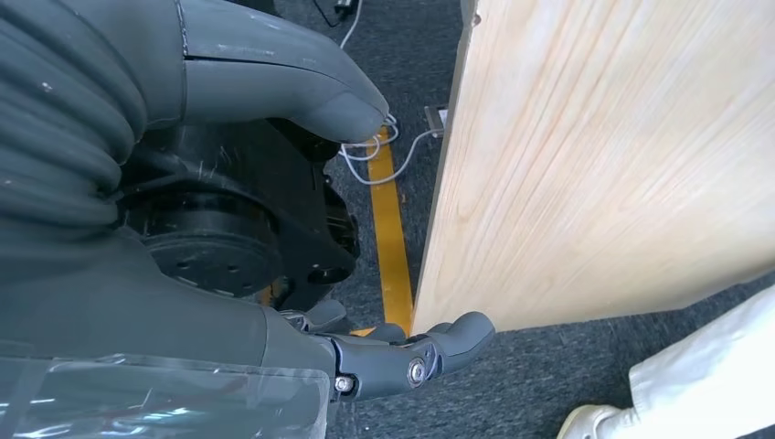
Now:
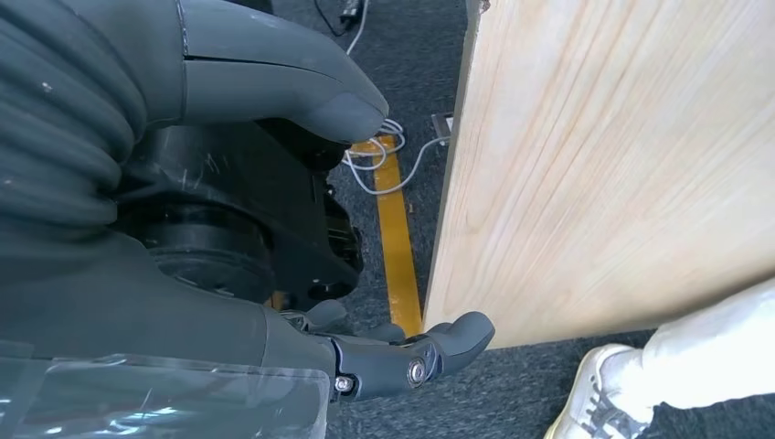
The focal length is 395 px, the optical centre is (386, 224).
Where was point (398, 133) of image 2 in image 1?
[392, 124]
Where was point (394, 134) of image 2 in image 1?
[388, 126]
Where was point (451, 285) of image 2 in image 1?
[442, 271]
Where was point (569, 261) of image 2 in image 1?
[553, 249]
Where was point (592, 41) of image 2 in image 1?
[571, 51]
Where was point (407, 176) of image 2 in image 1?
[400, 166]
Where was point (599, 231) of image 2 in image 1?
[579, 221]
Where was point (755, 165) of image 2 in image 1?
[719, 162]
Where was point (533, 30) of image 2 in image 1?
[518, 41]
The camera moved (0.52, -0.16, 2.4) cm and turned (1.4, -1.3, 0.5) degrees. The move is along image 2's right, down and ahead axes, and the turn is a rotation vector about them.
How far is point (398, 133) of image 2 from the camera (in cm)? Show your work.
Match in image 1: (392, 124)
Lens distortion: small
Without the rotation = (392, 124) rotated by (-1.4, 1.3, -0.5) degrees = (400, 134)
Parallax in x = 400 − 398 = 2 px, too small to triangulate
Depth ≈ 96.4 cm
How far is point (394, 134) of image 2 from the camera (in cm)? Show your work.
Match in image 1: (388, 126)
Lens distortion: small
Without the rotation = (388, 126) rotated by (-1.4, 1.3, -0.5) degrees = (396, 136)
Parallax in x = 396 − 394 = 2 px, too small to triangulate
Depth ≈ 96.3 cm
